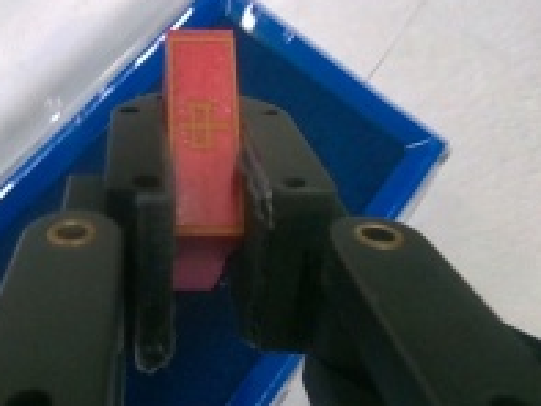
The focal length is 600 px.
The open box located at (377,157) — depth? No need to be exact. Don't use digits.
one hundred seventy-three millimetres
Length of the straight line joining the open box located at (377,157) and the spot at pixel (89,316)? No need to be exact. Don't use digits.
one hundred twenty-four millimetres
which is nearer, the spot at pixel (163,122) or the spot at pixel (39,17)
the spot at pixel (163,122)
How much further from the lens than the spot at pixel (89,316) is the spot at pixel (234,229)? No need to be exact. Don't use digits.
thirty-five millimetres
